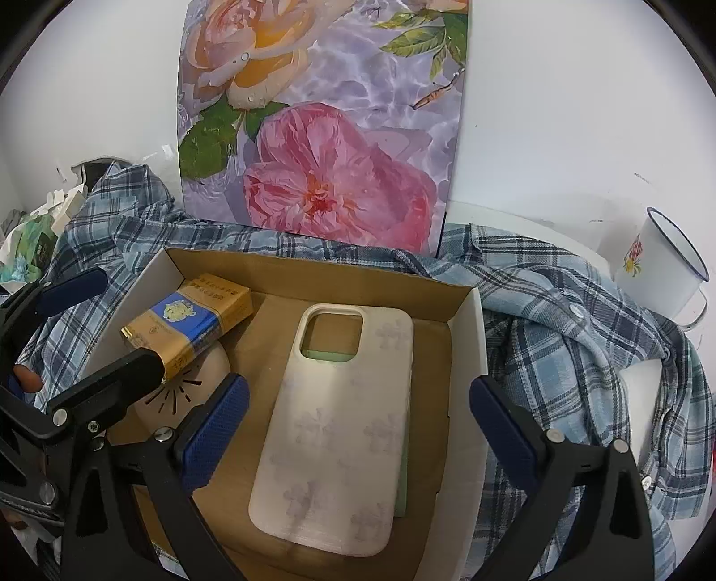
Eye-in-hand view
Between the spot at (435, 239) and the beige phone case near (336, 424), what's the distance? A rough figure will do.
approx. 15 cm
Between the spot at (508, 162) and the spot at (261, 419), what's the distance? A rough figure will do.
approx. 33 cm
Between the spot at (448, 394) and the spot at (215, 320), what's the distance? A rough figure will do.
approx. 15 cm
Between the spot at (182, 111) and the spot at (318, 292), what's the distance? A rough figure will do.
approx. 27 cm
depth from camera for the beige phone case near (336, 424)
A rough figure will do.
approx. 13 cm
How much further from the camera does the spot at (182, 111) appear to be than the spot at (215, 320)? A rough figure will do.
approx. 5 cm
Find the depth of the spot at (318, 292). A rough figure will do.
approx. 19 cm
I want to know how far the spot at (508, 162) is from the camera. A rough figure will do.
approx. 24 cm
